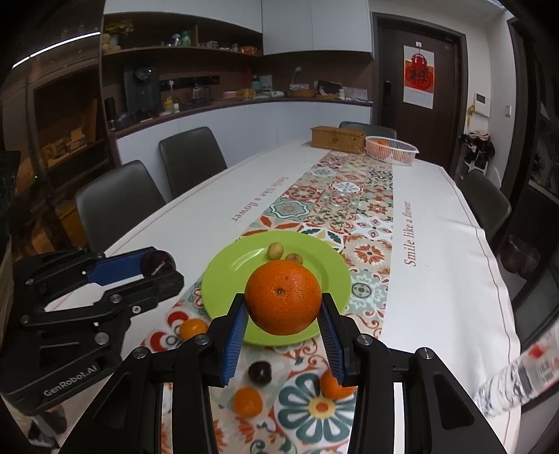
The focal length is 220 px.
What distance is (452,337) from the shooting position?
217mm

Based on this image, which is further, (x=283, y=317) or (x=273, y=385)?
(x=273, y=385)

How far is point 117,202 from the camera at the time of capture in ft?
2.21

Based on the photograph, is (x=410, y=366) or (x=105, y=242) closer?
(x=410, y=366)

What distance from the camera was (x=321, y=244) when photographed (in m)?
0.36

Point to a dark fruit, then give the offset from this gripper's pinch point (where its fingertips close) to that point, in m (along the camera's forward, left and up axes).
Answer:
[260, 372], offset (0.068, 0.024, -0.103)

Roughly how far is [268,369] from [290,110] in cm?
204.1

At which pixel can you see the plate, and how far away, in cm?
[227,279], 31.8 cm

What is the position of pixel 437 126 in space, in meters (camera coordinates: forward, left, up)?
(1.555, -1.586, 1.164)

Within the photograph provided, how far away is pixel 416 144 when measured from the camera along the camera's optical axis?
1.78 meters

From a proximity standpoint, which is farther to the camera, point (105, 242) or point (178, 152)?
point (178, 152)

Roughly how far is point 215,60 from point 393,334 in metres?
2.21

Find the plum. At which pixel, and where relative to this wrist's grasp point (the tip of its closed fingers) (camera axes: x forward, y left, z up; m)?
(157, 263), offset (-0.007, 0.082, 0.022)

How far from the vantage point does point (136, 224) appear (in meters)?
0.74

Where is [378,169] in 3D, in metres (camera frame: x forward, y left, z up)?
(0.734, -0.366, 0.269)

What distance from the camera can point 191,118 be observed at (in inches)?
40.21

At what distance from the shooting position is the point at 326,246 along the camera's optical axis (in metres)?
0.36

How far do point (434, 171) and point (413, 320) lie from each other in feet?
2.82

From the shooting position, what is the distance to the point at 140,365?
0.05 meters

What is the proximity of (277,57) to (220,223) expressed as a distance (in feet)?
7.29
